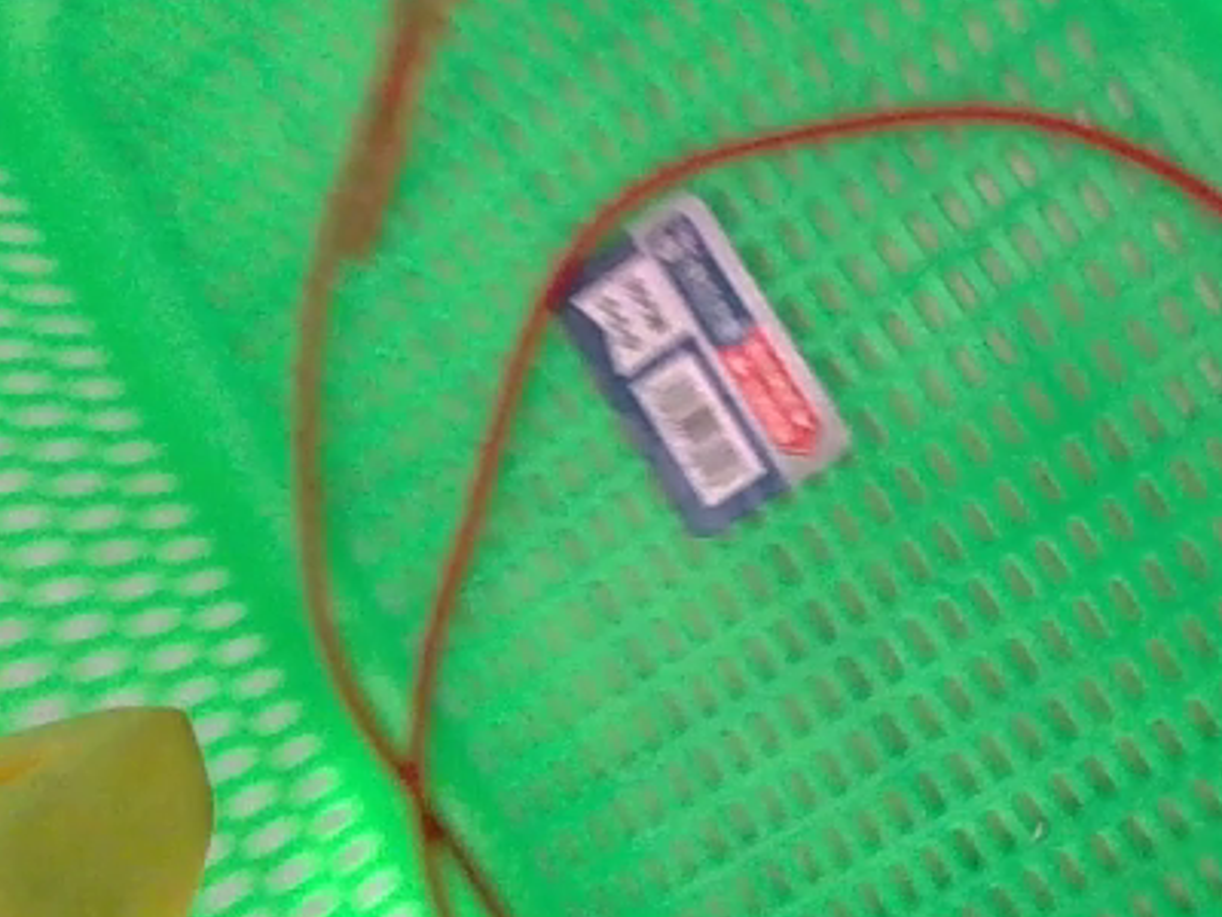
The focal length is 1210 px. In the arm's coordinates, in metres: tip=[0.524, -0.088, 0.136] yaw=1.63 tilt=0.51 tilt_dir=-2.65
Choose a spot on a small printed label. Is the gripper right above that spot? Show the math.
Small printed label: at (695, 362)
Where the gripper would land: (952, 540)
Offset right in the picture: about -0.046 m
Offset up in the picture: about 0.030 m
Picture right, in the arm's axes = (cos(yaw), sin(yaw)) = (cos(1.63), sin(1.63)) = (-0.059, 0.998)
Picture up, in the arm's axes = (-sin(yaw), cos(yaw)) = (-0.998, -0.059)
Move = offset right * picture right + offset up * picture up = -0.046 * (-0.059, 0.998) + 0.030 * (-0.998, -0.059) = (-0.027, -0.048) m
Target = tip + move = (0.524, -0.088) + (-0.027, -0.048) = (0.497, -0.136) m
Length of the move = sqrt((-0.027)^2 + (-0.048)^2) = 0.055 m
Lined up (within 0.02 m)? 0.055 >= 0.02, so no
